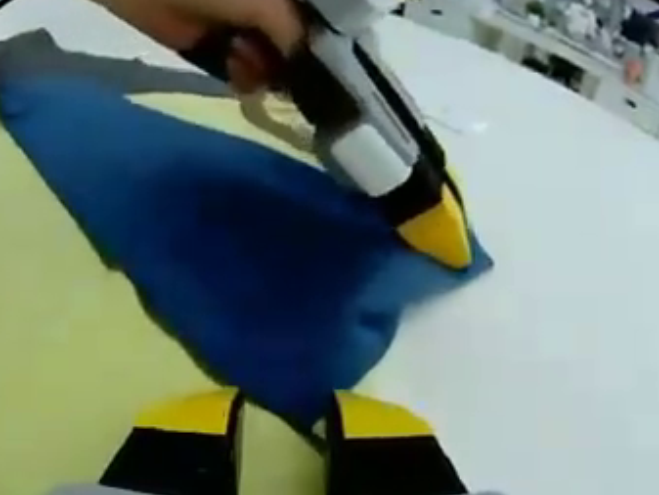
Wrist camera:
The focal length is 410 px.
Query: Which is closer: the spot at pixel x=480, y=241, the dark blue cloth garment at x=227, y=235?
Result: Looks like the dark blue cloth garment at x=227, y=235.
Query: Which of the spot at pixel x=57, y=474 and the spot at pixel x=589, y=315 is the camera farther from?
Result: I'd go with the spot at pixel x=589, y=315.
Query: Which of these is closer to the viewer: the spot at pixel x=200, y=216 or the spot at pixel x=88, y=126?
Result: The spot at pixel x=200, y=216, by the look of it.
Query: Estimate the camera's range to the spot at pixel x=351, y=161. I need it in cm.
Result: I'd estimate 14.8 cm.
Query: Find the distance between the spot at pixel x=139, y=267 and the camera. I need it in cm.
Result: The depth is 15.4 cm.
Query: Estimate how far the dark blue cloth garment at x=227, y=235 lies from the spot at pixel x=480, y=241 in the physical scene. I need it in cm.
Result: Somewhere around 14.2 cm.
